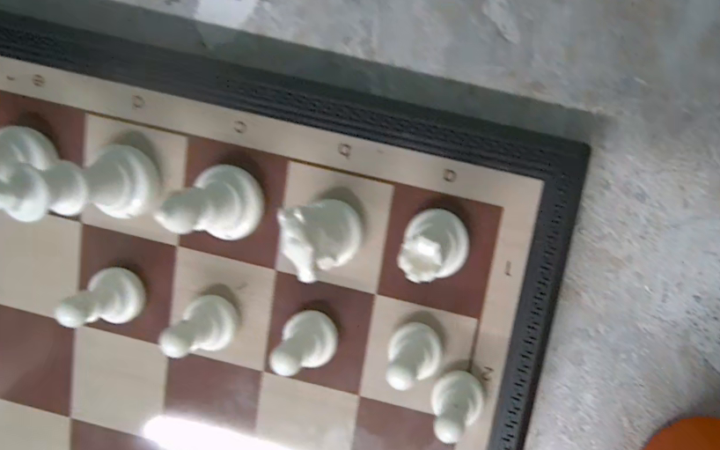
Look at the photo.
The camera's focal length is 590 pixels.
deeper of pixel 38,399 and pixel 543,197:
pixel 38,399
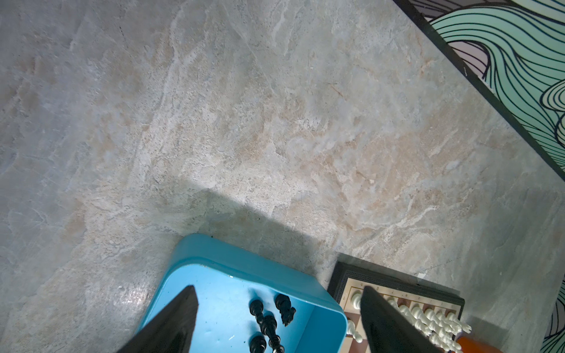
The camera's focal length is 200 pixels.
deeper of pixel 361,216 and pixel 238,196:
pixel 361,216
